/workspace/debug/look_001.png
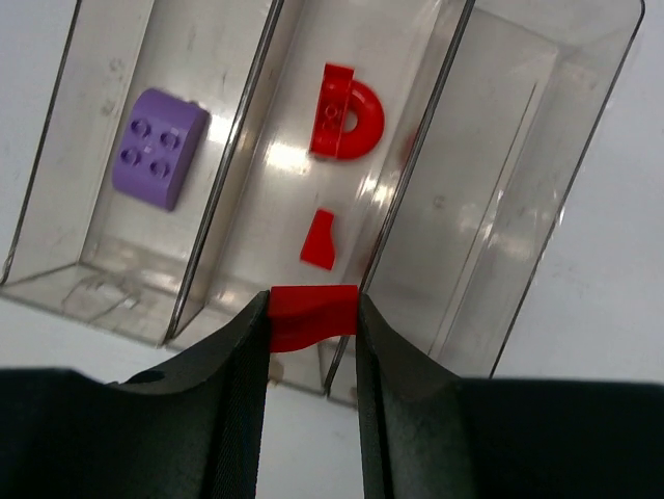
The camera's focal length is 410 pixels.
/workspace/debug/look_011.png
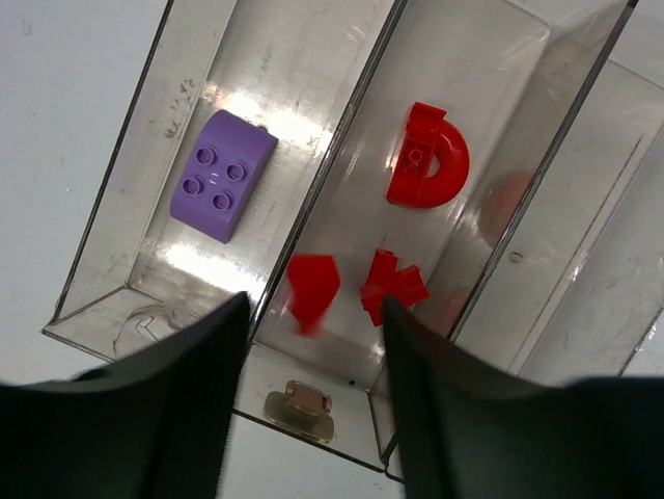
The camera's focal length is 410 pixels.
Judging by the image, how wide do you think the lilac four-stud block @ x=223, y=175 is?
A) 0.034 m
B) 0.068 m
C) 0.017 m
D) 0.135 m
A
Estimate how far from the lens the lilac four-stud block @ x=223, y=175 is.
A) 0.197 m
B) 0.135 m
A
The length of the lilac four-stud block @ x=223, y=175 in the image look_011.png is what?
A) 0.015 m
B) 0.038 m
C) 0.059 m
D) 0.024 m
C
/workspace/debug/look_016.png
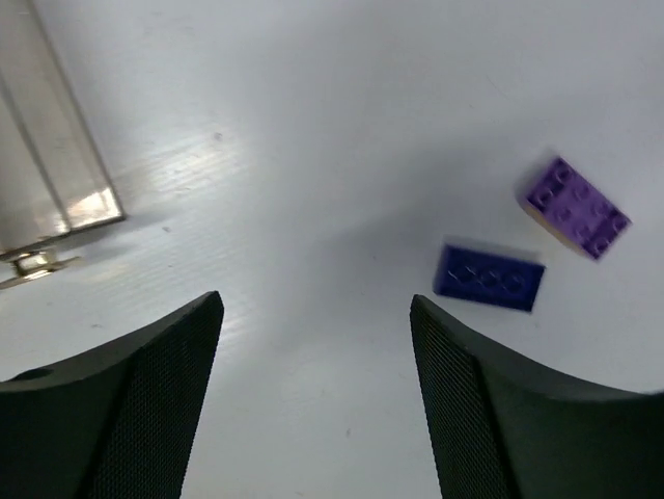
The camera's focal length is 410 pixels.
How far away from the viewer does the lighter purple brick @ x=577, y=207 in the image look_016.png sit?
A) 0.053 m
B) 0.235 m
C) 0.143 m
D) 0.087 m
B
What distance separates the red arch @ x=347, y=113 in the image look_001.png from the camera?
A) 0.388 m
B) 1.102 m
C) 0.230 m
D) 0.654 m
C
